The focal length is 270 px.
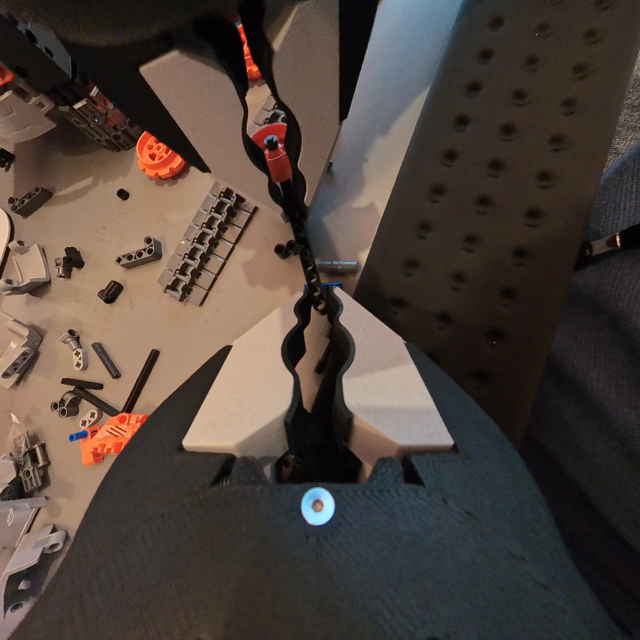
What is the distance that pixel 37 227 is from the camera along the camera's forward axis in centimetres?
21.7

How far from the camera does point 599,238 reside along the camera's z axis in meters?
0.151

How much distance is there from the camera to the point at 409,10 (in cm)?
18.8

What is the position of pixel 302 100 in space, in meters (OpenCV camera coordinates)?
(-0.007, -0.084, 0.102)

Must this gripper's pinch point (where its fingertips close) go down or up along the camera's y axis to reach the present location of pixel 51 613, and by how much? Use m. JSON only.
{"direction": "down", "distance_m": 0.060}

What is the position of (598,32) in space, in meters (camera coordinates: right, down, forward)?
(0.149, -0.153, 0.143)

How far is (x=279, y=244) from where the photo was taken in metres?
0.170

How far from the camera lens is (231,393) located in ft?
0.250

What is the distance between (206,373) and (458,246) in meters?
0.132

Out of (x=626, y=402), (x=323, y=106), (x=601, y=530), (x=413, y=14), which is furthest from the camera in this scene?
(x=413, y=14)

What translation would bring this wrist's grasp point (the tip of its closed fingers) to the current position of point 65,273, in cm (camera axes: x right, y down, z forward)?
(-19.0, -1.9, 4.9)

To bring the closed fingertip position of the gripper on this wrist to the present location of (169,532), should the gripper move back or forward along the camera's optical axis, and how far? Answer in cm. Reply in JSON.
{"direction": "back", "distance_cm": 10.6}

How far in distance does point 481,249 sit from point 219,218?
6.35 inches

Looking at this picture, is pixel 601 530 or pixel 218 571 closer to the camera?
pixel 218 571

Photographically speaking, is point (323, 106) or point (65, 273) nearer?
point (323, 106)

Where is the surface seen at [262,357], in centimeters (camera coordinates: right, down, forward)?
(-1.9, 1.2, 8.9)

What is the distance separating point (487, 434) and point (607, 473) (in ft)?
0.481

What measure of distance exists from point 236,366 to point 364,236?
0.121 metres

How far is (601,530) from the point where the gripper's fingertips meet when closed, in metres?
0.215

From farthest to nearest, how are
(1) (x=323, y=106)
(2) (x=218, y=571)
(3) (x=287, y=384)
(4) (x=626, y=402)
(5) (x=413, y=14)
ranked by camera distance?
1. (5) (x=413, y=14)
2. (4) (x=626, y=402)
3. (1) (x=323, y=106)
4. (3) (x=287, y=384)
5. (2) (x=218, y=571)

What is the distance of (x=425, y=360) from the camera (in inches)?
3.45

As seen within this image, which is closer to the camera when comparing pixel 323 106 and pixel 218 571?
pixel 218 571

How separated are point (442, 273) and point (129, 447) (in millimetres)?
142

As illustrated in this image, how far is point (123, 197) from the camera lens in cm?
20.3

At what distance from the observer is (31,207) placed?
217 millimetres

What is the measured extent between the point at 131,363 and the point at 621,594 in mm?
351

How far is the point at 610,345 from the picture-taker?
13.9 centimetres
